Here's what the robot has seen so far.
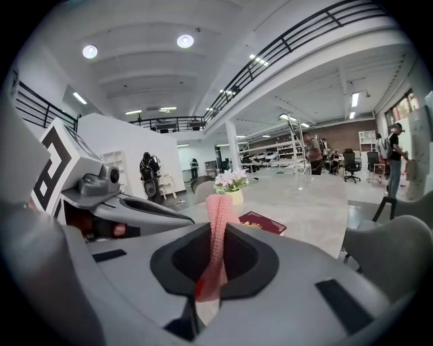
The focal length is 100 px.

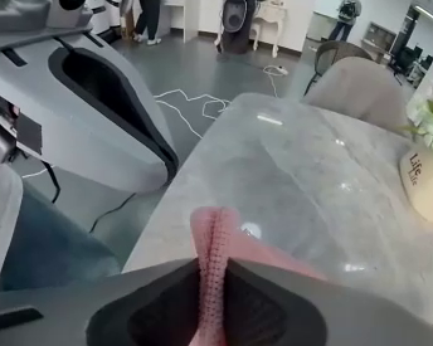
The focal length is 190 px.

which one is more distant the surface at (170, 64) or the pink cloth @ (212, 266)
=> the surface at (170, 64)
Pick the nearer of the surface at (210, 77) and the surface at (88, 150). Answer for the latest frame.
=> the surface at (88, 150)
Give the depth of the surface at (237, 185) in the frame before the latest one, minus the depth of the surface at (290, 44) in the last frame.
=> -2.06 meters
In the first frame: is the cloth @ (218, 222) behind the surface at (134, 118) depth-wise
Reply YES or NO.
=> NO
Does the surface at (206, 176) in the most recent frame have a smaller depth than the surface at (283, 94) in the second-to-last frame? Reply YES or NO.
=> YES
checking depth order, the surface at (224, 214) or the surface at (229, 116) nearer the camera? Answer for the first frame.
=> the surface at (224, 214)
